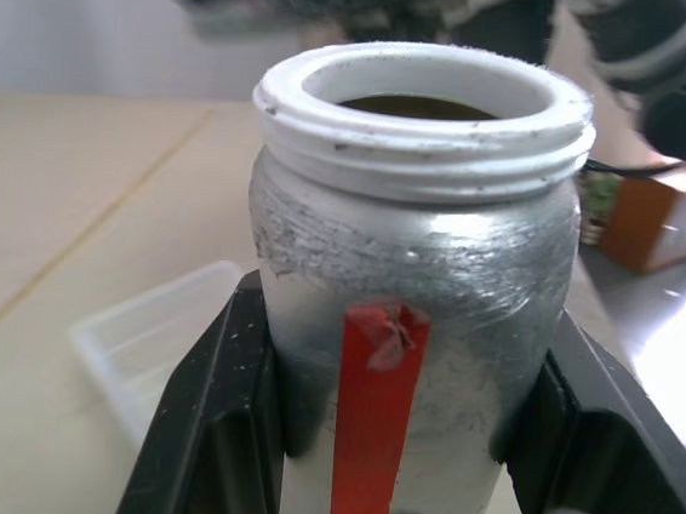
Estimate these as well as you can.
The estimated depth of the narrow red strip located at (376,421) from the camera is 6 cm.
The 3D distance between the narrow red strip located at (376,421) and the surface at (297,453) comes to 2 cm.
Straight-line distance, the surface at (501,116) to the surface at (259,358): 5 cm.
Along the camera's viewing axis, the surface at (501,116) is 7 cm out.
Of the surface at (590,30) and the surface at (297,453), the more distant from the viewpoint is the surface at (590,30).
Measured from the camera, the surface at (259,358) is 7 cm away.
The estimated distance from the surface at (590,30) to the surface at (498,292) is 29 cm.
